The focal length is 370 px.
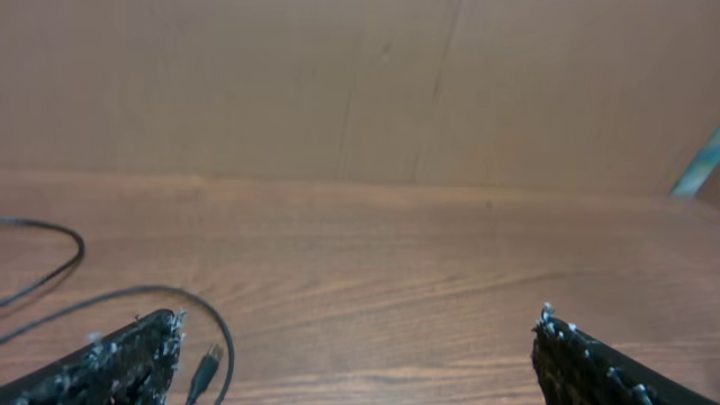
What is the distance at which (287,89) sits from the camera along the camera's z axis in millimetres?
563

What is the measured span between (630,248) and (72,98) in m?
0.901

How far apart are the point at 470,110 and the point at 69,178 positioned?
0.648m

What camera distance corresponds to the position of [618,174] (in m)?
0.811

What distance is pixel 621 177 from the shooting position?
0.816 m

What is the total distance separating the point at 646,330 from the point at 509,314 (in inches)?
7.10

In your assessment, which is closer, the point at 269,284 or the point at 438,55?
the point at 269,284

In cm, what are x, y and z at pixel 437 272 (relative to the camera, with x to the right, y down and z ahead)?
(10.0, 9.2, 48.1)

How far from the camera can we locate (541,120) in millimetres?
693

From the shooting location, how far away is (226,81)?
0.539m

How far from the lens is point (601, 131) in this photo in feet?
2.417

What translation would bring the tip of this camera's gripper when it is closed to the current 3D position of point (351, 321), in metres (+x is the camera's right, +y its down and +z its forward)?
(-0.009, 0.092, 0.293)

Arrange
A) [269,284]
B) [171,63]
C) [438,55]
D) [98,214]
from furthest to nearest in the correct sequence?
[438,55], [171,63], [98,214], [269,284]

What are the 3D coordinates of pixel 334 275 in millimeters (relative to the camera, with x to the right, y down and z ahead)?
(-32, 87, 445)

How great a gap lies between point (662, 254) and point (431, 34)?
1.763 feet

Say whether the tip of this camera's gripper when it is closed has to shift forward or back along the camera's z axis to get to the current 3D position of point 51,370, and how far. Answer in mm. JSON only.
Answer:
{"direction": "back", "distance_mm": 34}

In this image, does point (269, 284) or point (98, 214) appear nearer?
point (269, 284)

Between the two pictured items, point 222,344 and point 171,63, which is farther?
point 171,63

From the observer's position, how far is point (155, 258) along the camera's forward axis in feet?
1.380

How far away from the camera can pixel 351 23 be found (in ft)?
1.757

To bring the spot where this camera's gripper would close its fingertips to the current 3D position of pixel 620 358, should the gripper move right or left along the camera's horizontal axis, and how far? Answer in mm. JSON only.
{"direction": "right", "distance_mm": 51}

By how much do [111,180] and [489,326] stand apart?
1.847 ft

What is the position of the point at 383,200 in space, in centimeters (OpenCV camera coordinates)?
(3.7, -0.4, 62.1)

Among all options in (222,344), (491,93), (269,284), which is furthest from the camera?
(491,93)

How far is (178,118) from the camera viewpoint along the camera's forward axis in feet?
1.801

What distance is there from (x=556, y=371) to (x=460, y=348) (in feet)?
1.055

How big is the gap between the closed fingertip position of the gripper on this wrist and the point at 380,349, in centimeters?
29.2
